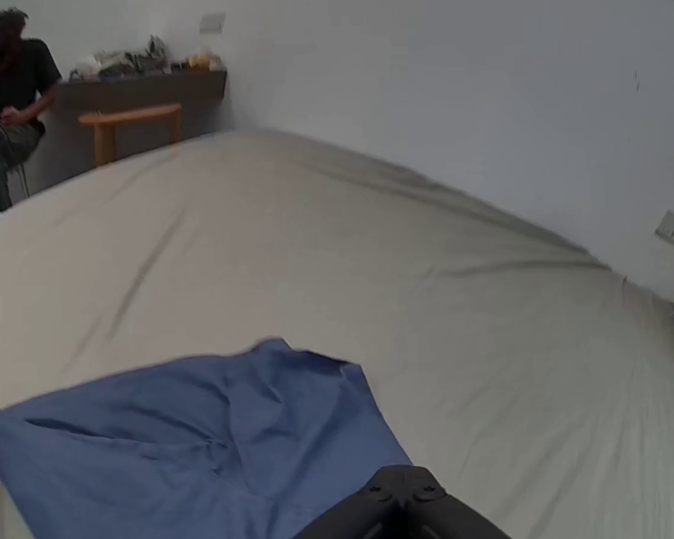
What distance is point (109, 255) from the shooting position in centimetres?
55.7

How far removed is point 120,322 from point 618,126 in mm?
1371

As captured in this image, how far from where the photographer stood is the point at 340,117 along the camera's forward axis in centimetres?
130.9

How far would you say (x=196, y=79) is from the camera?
136.1 cm

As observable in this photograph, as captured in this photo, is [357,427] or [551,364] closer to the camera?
[357,427]

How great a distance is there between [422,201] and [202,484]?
0.914 meters

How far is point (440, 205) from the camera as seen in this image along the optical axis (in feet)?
3.306

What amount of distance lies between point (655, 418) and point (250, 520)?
687mm

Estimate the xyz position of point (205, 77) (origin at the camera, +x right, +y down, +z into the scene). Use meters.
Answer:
(-0.638, -0.892, 1.392)

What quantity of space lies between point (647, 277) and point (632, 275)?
63 mm

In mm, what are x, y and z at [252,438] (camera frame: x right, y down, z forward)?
(-96, 172, 326)

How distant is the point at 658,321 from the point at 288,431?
109.8cm

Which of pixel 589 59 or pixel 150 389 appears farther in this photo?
pixel 589 59

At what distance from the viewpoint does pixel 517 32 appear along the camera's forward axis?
86.1 cm

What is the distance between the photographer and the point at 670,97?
2.149 ft

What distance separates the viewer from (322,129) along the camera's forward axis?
1368 millimetres

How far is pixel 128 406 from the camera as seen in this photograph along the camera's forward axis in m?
0.331

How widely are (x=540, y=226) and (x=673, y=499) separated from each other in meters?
0.995

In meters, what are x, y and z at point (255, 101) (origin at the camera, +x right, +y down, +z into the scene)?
(-0.401, -0.778, 1.473)

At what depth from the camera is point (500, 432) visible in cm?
36.2

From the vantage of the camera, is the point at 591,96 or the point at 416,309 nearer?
the point at 416,309

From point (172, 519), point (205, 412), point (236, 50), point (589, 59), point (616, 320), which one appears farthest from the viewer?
point (236, 50)

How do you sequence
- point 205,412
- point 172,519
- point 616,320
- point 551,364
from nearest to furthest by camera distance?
point 172,519
point 205,412
point 551,364
point 616,320
